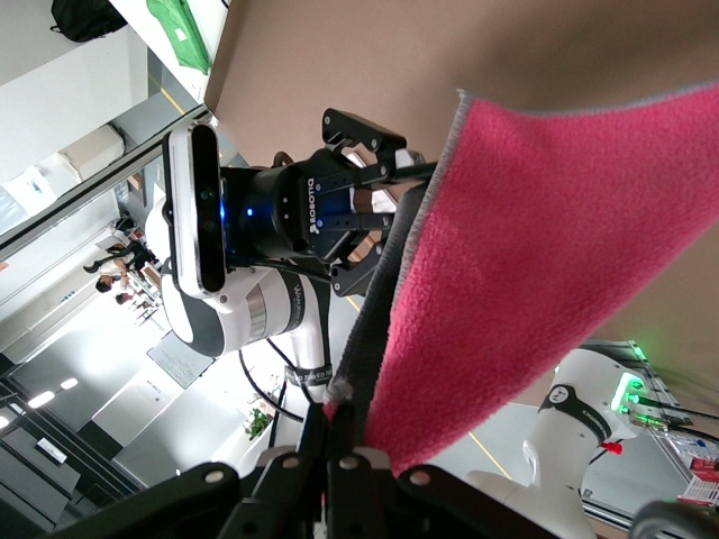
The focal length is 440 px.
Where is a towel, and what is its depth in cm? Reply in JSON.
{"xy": [553, 213], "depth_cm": 19.9}
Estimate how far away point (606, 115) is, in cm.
21.9
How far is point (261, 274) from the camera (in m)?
0.41
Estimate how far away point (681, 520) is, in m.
0.17
